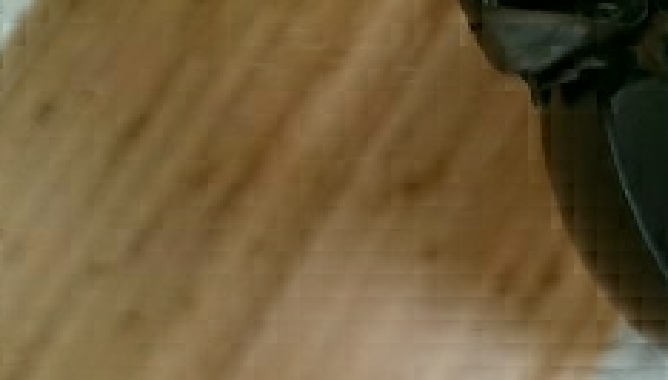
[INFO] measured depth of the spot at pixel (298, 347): 38.7 cm
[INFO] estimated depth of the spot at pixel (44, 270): 39.8 cm
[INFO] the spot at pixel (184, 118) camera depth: 40.7 cm
